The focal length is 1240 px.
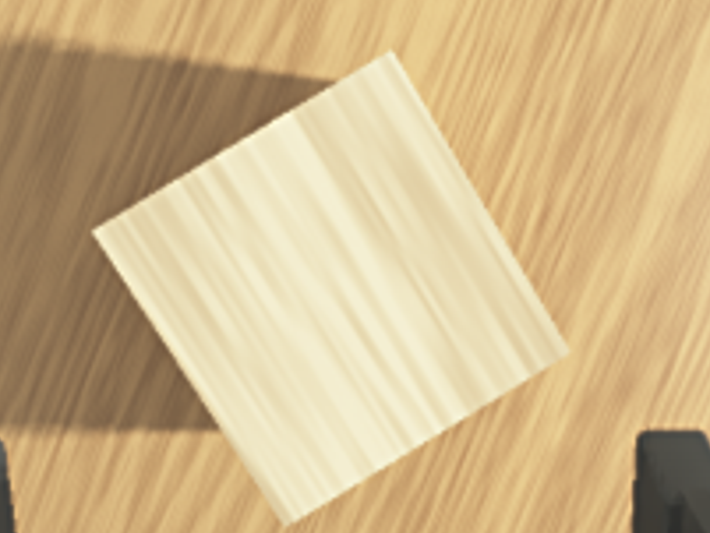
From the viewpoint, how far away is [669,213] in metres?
0.299

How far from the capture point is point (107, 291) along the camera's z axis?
0.978 feet

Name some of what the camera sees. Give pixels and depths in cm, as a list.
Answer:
- block (333,287): 21.5 cm

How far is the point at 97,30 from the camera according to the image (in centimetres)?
29.4

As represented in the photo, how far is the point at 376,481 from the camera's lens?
303 millimetres

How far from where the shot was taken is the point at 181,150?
0.971 ft
